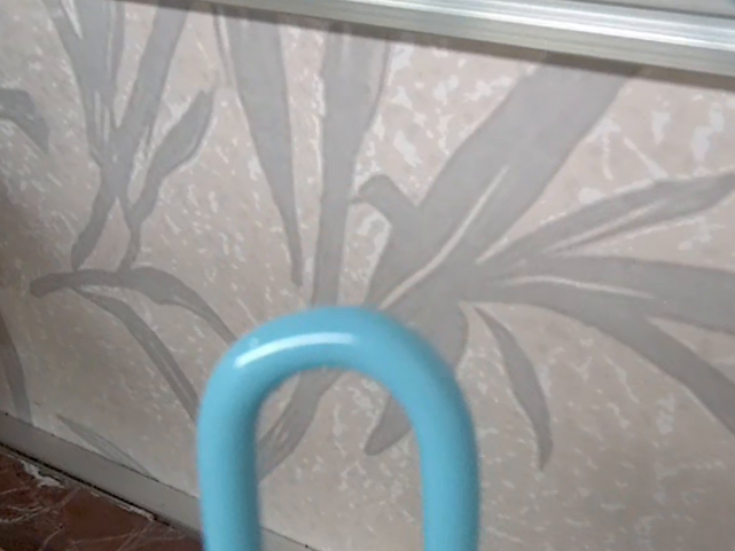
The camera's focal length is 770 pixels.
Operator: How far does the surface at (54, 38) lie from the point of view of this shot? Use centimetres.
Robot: I'd say 44.1 centimetres.
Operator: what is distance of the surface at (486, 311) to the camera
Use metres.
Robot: Estimated at 0.389 metres.
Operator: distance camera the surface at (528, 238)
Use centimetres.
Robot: I'd say 35.3 centimetres.
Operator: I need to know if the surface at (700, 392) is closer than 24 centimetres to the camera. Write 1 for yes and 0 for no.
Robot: 0
